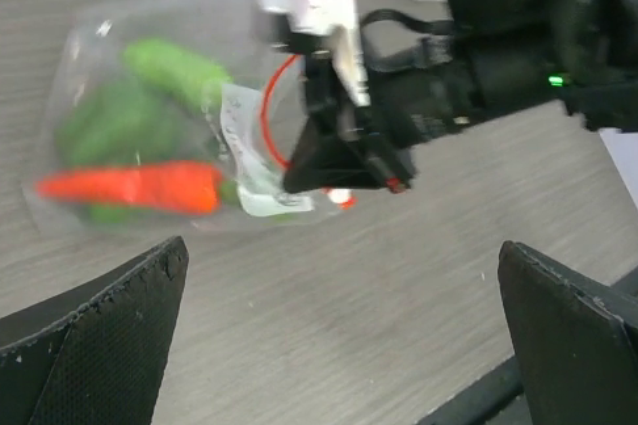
<question>I want to add a text label beside the orange carrot on its side facing the gripper. Should it go to the left or right of the orange carrot?
(1) right
(2) left</question>
<answer>(1)</answer>
<question>If the camera image were accidentally flipped horizontally twice, which side of the gripper would the orange carrot be on, left or right?
(1) right
(2) left</question>
<answer>(2)</answer>
